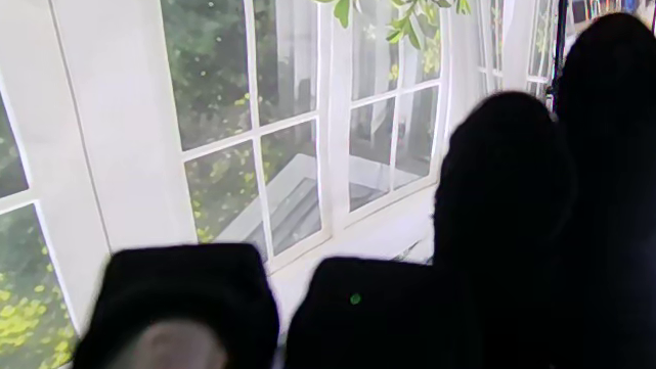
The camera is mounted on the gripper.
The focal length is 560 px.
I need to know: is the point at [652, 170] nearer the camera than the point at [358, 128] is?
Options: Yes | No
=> Yes
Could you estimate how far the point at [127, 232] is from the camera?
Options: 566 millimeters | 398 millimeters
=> 566 millimeters
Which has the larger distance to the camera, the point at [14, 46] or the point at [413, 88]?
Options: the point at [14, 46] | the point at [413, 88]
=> the point at [413, 88]
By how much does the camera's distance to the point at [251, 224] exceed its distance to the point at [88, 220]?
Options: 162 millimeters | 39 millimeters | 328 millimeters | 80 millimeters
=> 162 millimeters
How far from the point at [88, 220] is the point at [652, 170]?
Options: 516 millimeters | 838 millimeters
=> 516 millimeters
